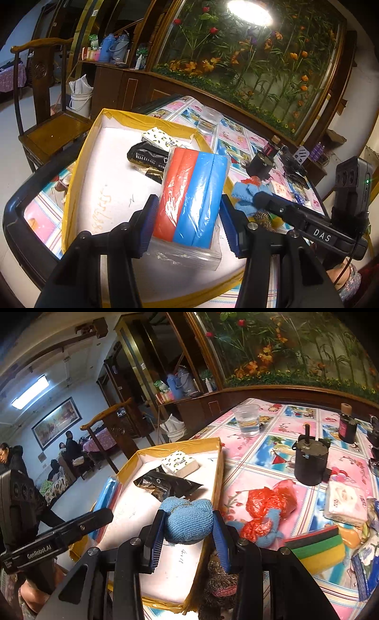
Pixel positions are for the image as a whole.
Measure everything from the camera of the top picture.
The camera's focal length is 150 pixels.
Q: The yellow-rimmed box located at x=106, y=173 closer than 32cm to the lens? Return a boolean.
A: true
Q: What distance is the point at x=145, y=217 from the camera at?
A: roughly 8.5cm
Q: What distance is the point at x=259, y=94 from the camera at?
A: roughly 126.0cm
